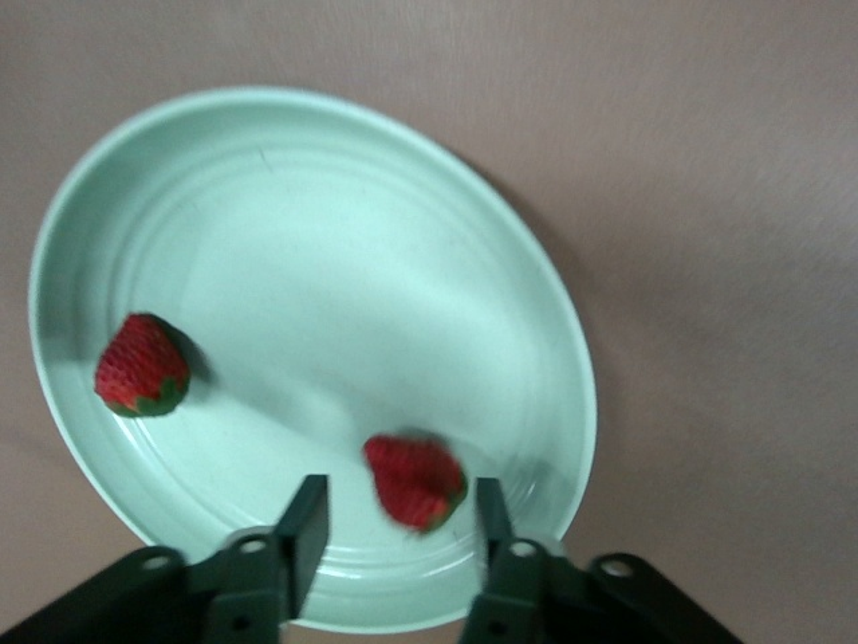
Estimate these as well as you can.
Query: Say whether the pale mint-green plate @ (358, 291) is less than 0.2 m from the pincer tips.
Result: Yes
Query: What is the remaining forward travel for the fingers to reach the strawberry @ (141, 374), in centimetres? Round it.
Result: 2 cm from the fingertips.
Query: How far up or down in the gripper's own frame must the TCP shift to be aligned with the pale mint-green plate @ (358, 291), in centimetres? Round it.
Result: It's 7 cm up in the gripper's frame.
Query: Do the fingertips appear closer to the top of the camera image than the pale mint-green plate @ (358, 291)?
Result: No.
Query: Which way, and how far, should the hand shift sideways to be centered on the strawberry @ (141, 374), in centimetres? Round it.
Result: Around 9 cm to the left.
